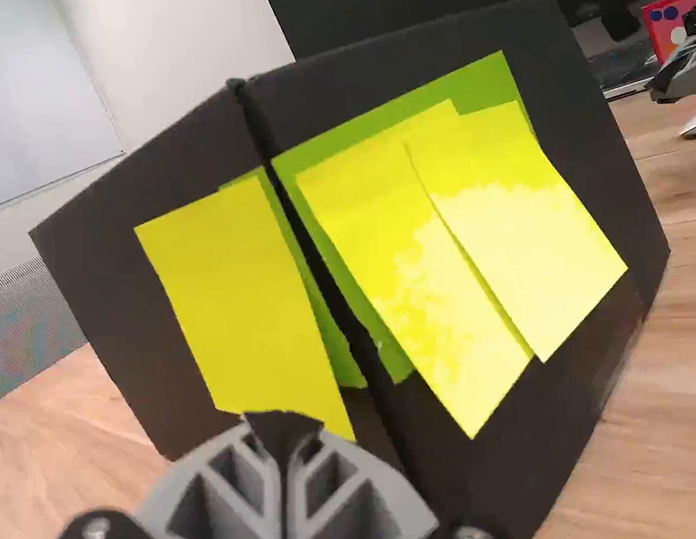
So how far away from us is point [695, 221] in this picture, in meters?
approximately 0.316 m
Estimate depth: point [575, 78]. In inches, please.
approximately 9.8 in
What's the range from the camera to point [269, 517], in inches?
approximately 3.3 in
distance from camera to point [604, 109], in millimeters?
approximately 266 mm
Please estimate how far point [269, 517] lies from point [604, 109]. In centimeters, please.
approximately 26.2 cm
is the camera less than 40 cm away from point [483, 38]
yes
